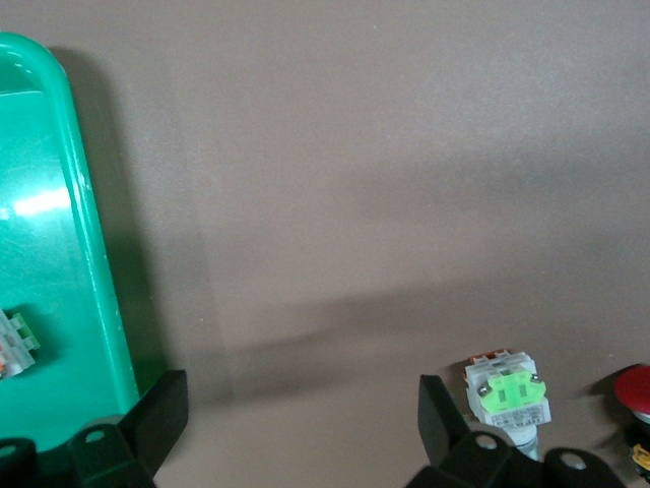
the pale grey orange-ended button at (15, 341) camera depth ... 218 mm
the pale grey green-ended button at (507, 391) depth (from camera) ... 218 mm
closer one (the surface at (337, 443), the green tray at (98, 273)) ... The green tray at (98, 273)
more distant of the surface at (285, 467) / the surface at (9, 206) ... The surface at (285, 467)
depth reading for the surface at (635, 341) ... 244 mm
